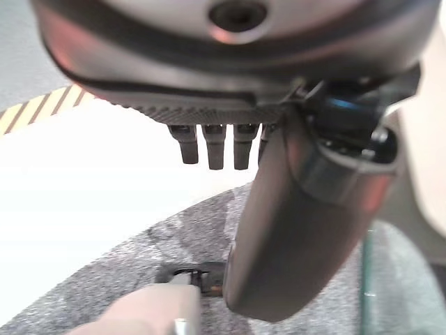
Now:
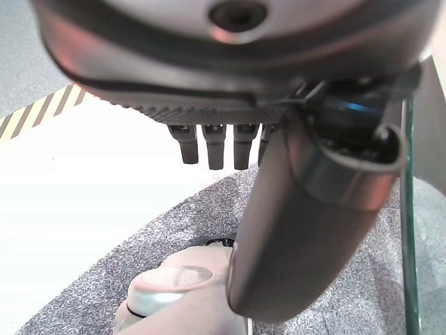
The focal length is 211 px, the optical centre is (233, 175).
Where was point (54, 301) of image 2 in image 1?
[5, 326]
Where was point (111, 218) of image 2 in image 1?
[77, 239]
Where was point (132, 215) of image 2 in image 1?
[99, 237]
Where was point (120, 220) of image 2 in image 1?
[85, 242]
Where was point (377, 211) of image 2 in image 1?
on the gripper
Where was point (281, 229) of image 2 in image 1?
on the gripper
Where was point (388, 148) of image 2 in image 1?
on the gripper
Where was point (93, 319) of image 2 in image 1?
out of view
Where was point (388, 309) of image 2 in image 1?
out of view
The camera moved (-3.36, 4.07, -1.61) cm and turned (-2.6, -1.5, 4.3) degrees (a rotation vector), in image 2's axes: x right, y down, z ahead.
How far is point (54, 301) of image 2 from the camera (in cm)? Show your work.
Match in image 1: (5, 326)
Lens distortion: too large to triangulate
Depth: about 41.5 cm
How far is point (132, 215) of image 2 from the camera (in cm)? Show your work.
Match in image 1: (99, 237)
Lens distortion: small
With the camera's turn undone = (99, 237) rotated by (2.6, 1.5, -4.3) degrees = (113, 235)
Disparity in y = 235 - 215 = 20 px
Pixels from centre = 235 - 175 = 60 px
Depth = (focal length * move down - pixels from centre * move ahead) / disparity = (211 * 4.07 - 60 * (-1.61)) / 20 = (858.77 - (-96.6)) / 20 = 955.37 / 20 = 47.8 cm
